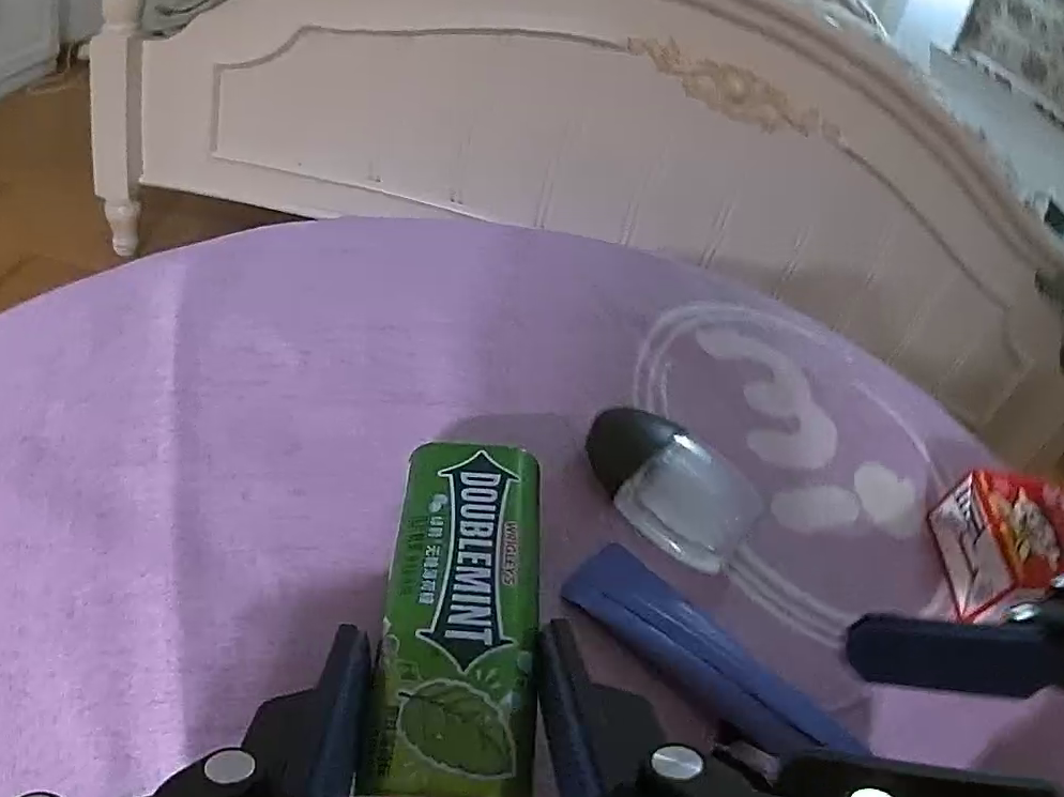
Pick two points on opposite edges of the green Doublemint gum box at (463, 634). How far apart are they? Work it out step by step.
Actual span ≈ 2.7 cm
Endpoints: (381, 629), (536, 640)
Span in the image = √((536 − 381)² + (640 − 629)²) = 155 px
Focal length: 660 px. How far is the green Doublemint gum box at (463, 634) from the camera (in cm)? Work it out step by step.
Distance = focal length × actual span ÷ span in the image = 660 × 2.7 ÷ 155 = 11.5 cm
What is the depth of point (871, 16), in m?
1.37
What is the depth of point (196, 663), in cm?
11.9
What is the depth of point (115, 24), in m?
0.75
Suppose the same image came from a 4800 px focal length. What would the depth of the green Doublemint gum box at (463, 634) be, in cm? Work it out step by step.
Distance = focal length × actual span ÷ span in the image = 4800 × 2.7 ÷ 155 = 83.6 cm
